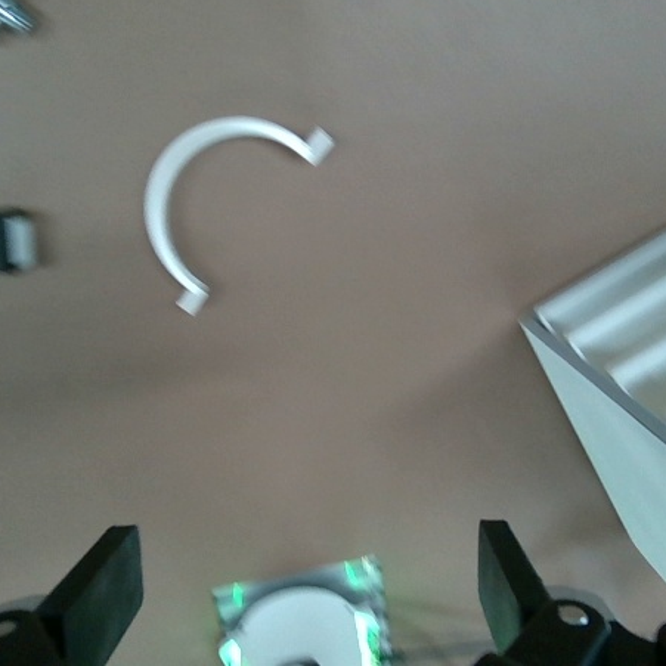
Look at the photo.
<question>What is the full left/right, up/down, forward/back move of the jaws toward the white curved strip at (211, 133)?
Options: 104 mm left, 188 mm up, 329 mm forward | 104 mm right, 188 mm up, 329 mm forward | 104 mm right, 188 mm down, 329 mm forward | 104 mm left, 188 mm down, 329 mm forward</question>
<answer>104 mm left, 188 mm up, 329 mm forward</answer>
